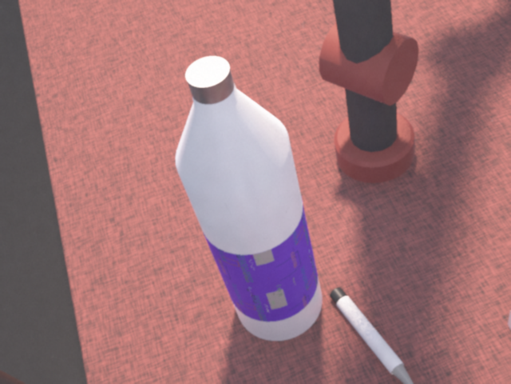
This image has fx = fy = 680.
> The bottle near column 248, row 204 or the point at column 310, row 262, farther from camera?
point at column 310, row 262
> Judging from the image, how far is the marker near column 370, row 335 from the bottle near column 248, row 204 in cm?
21.8
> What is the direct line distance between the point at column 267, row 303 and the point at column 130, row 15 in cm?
61.2
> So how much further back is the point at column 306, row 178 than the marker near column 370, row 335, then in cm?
15.0
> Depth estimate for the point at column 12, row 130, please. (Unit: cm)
189.3
